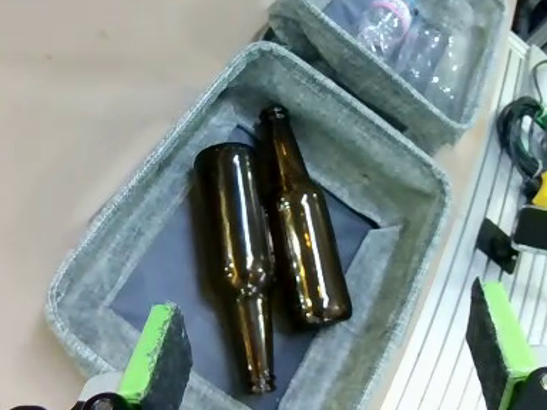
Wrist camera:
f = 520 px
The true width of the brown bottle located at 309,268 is 4.6 centimetres.
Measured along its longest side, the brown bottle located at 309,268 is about 19.0 centimetres.
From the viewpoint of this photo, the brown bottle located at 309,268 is 38.9 centimetres away.
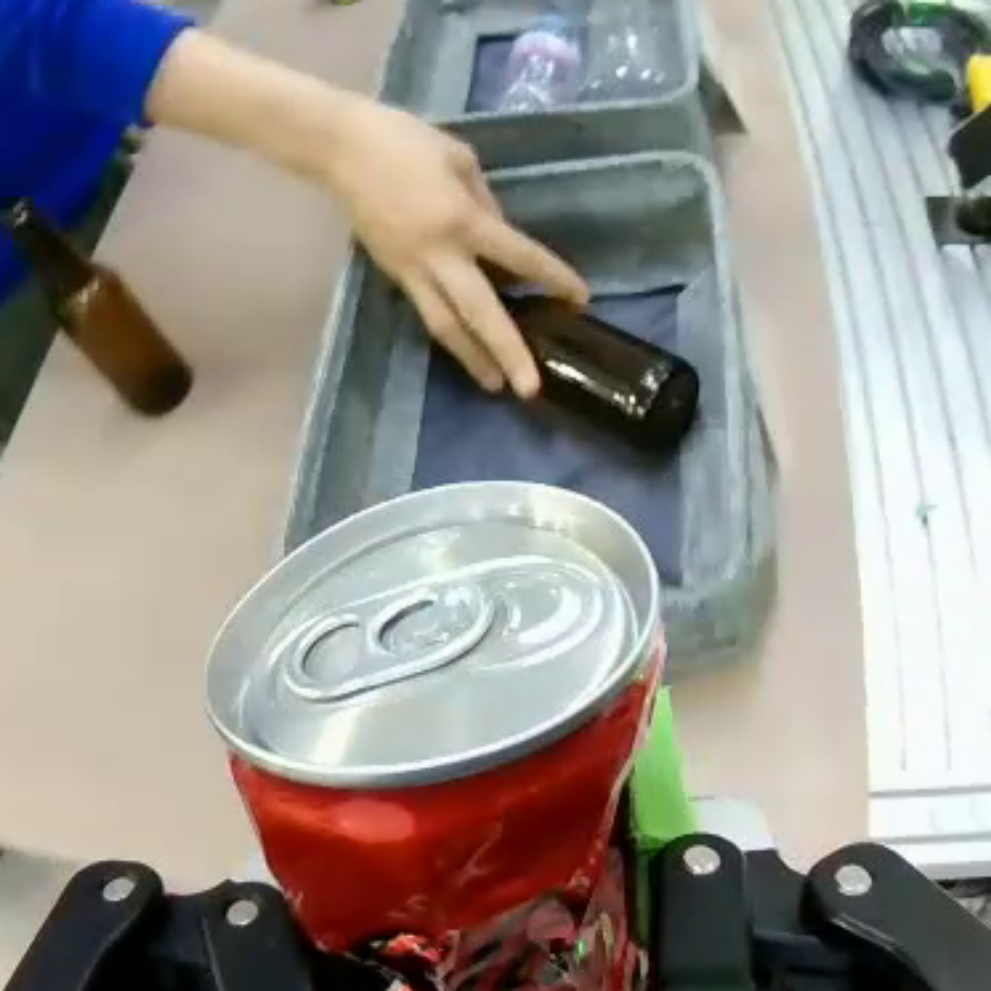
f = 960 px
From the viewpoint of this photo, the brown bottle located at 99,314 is 59.7 centimetres away.
